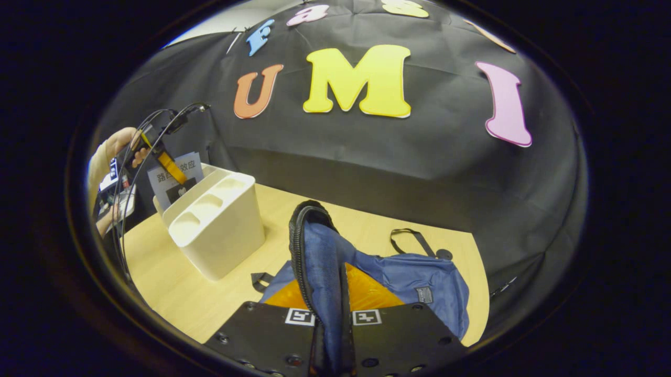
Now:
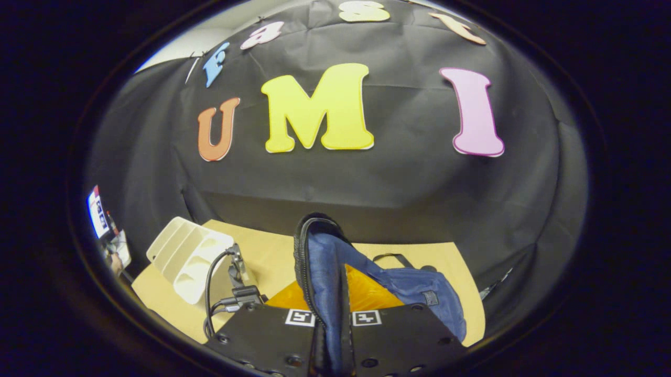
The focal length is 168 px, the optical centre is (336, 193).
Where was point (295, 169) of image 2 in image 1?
[329, 129]
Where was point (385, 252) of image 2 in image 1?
[404, 227]
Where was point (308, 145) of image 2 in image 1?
[346, 108]
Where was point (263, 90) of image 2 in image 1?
[308, 58]
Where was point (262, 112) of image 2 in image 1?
[305, 77]
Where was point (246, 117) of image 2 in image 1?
[286, 81]
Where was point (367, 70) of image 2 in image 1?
[409, 53]
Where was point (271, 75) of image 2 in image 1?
[317, 47]
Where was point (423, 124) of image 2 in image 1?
[458, 104]
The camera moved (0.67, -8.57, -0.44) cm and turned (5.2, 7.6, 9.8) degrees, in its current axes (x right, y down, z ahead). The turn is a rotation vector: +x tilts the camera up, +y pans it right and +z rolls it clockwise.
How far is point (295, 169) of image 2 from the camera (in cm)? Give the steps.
Match in image 1: (329, 129)
Lens distortion: too large to triangulate
Depth ≈ 51.8 cm
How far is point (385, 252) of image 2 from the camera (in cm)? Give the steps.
Match in image 1: (404, 227)
Lens distortion: too large to triangulate
Depth ≈ 51.1 cm
